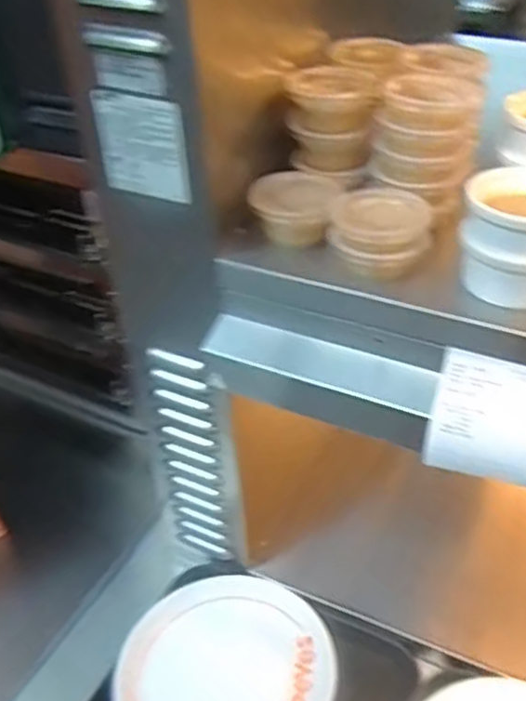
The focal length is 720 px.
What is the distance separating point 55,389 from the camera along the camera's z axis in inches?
42.99

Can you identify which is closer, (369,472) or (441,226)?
(441,226)

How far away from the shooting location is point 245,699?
2.380ft

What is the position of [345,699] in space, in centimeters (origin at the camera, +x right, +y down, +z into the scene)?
(8.2, 34.8, 71.2)

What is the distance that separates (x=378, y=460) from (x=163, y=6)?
651 millimetres

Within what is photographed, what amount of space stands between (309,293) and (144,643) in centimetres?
44.3

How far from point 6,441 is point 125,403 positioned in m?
0.26

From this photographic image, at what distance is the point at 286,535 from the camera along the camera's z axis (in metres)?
0.90

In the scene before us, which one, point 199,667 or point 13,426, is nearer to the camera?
point 199,667

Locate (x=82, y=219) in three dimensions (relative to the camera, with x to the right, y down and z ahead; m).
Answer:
(-0.212, -0.154, 0.868)

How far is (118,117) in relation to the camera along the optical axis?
1.752ft

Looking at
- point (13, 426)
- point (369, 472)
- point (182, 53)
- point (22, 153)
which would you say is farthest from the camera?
point (13, 426)

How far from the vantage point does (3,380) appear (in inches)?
44.37

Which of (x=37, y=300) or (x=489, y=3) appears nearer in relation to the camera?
(x=37, y=300)

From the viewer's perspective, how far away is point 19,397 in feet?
3.68

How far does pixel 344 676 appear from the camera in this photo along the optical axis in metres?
0.73

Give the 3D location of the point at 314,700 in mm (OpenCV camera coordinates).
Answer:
(52, 352, 718)

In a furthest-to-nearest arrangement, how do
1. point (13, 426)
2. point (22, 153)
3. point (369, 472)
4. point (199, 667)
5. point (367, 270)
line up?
point (13, 426), point (369, 472), point (22, 153), point (199, 667), point (367, 270)

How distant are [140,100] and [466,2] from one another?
1725 mm

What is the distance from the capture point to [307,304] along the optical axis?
553 millimetres

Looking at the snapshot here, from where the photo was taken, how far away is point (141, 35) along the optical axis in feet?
1.64

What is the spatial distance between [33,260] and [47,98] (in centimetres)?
26.0

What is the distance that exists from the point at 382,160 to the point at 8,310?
0.67 meters
